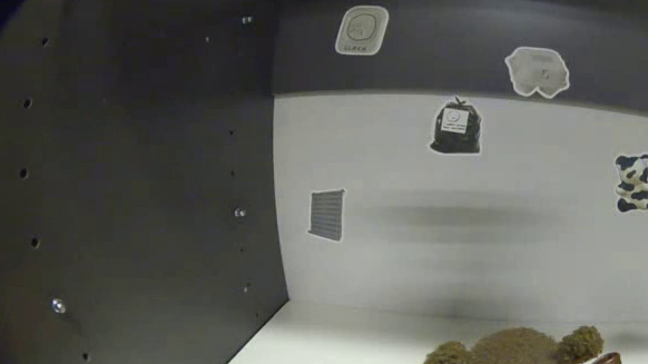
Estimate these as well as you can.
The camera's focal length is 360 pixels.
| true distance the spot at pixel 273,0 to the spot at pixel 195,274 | 24.7 centimeters. |
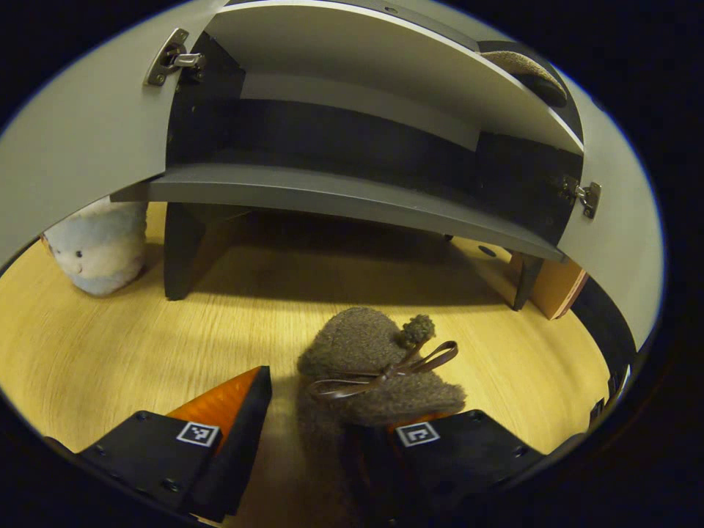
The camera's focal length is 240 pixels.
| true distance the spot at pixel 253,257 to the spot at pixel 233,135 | 26.0 centimeters. |
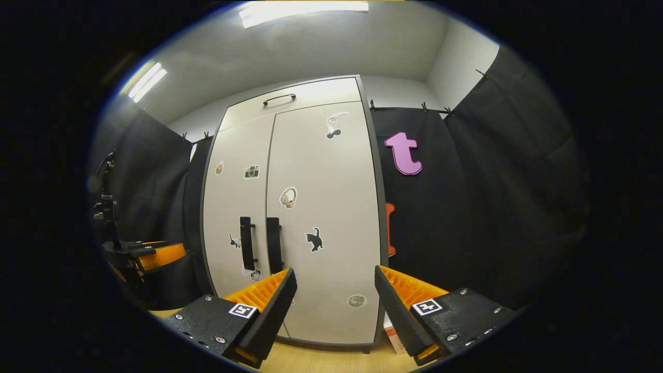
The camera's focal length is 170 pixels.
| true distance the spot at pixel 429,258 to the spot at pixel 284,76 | 221.4 centimeters. |
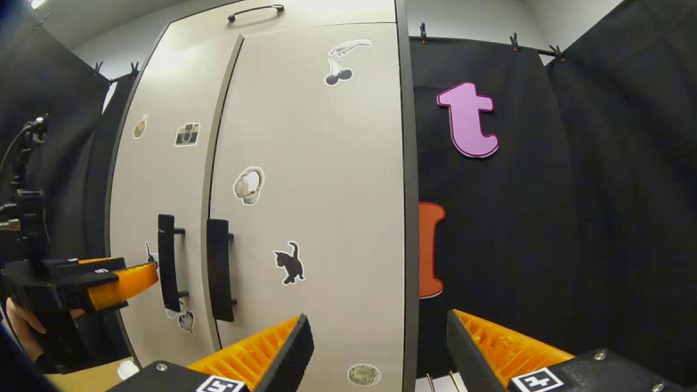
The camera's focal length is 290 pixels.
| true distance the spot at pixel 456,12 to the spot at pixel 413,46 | 78.2 centimeters. |
